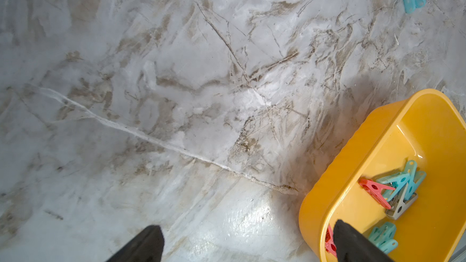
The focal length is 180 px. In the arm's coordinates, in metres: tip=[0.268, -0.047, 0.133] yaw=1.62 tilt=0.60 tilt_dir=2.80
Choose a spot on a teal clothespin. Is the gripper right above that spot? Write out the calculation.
Teal clothespin: at (414, 0)
Going straight down, the gripper lands at: (223, 184)
Gap right in the image ≈ 0.298 m
Gap up in the image ≈ 0.257 m
Image right, in the arm's axes = (cos(yaw), sin(yaw)) = (cos(1.62), sin(1.62)) = (-0.049, 0.999)
Image up, in the arm's axes = (-sin(yaw), cos(yaw)) = (-0.999, -0.049)
Move = gap right × image right + gap up × image up = 0.298 × (-0.049, 0.999) + 0.257 × (-0.999, -0.049) = (-0.271, 0.285) m
New position = tip + move = (0.268, -0.047) + (-0.271, 0.285) = (-0.003, 0.238) m
Distance to move = √((-0.271)² + 0.285²) = 0.393 m
Lined up (within 0.02 m)? 0.393 ≥ 0.02, so no
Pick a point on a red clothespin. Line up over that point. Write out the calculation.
Red clothespin: at (371, 186)
Going straight down, the gripper lands at: (223, 184)
Gap right in the image ≈ 0.208 m
Gap up in the image ≈ -0.012 m
Image right, in the arm's axes = (cos(yaw), sin(yaw)) = (cos(1.62), sin(1.62)) = (-0.049, 0.999)
Image up, in the arm's axes = (-sin(yaw), cos(yaw)) = (-0.999, -0.049)
Move = gap right × image right + gap up × image up = 0.208 × (-0.049, 0.999) + (-0.012) × (-0.999, -0.049) = (0.002, 0.208) m
New position = tip + move = (0.268, -0.047) + (0.002, 0.208) = (0.270, 0.161) m
Distance to move = √(0.002² + 0.208²) = 0.208 m
Already lined up (within 0.02 m)? 0.208 ≥ 0.02, so no
